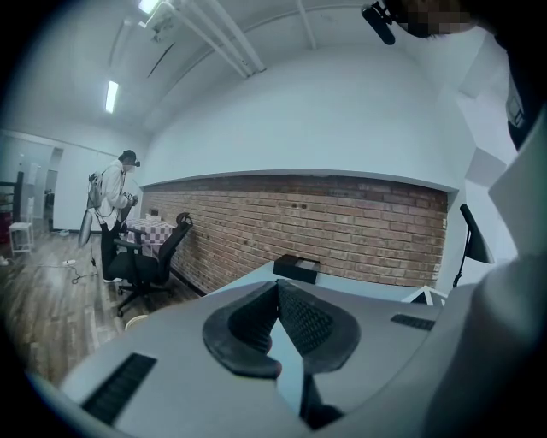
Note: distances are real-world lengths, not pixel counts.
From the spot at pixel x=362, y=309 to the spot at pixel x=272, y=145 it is 102.8 centimeters.
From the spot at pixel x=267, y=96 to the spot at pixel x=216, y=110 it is 74.6 centimeters.
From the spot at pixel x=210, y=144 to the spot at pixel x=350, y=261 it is 167.6 centimeters.
